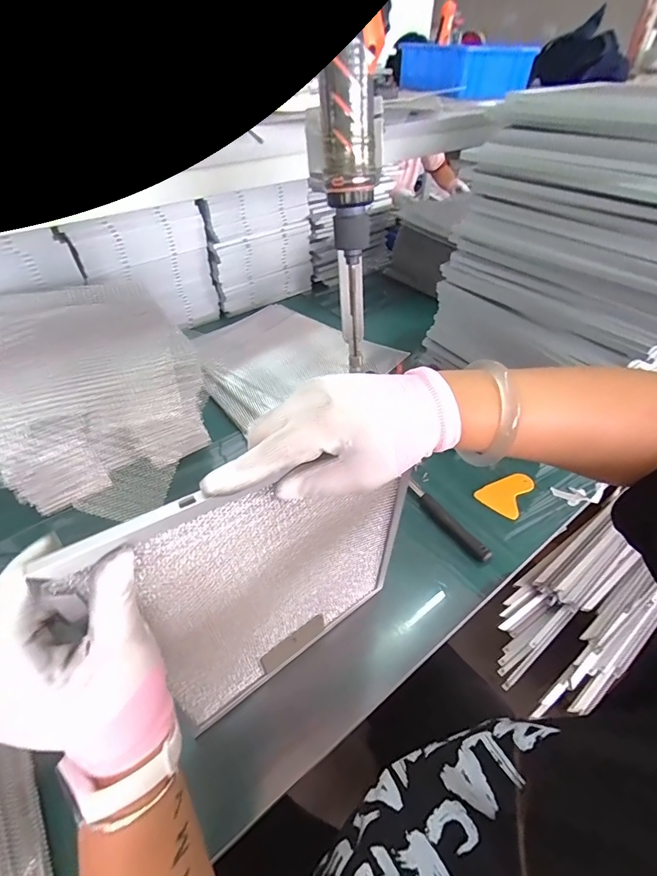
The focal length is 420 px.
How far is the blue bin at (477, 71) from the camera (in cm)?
84.6
